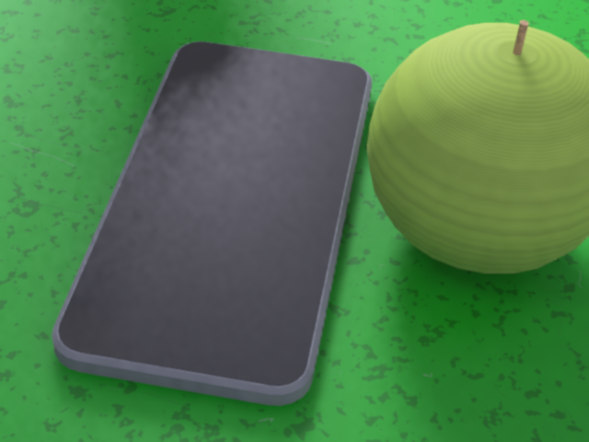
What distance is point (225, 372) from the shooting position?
298mm

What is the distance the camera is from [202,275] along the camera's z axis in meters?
0.324

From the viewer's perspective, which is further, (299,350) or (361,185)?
(361,185)

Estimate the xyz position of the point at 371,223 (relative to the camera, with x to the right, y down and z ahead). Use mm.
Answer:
(26, 1, 355)

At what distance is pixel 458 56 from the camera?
30.6 centimetres

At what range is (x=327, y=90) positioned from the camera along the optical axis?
392 millimetres

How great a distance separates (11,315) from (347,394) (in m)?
0.103

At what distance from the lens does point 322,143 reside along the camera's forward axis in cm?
37.1

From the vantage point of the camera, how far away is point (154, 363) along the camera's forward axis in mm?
299

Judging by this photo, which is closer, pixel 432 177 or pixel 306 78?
pixel 432 177

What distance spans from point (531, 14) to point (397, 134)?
17.0 centimetres

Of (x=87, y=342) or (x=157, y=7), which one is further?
(x=157, y=7)

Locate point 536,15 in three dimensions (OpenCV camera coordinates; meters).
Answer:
(0.102, -0.087, 0.450)

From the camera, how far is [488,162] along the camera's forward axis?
0.960ft

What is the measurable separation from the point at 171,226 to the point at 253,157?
4.3 centimetres

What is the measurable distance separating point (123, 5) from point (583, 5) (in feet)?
0.637

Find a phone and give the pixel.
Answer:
[223,228]

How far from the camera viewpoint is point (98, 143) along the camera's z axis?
14.86 inches
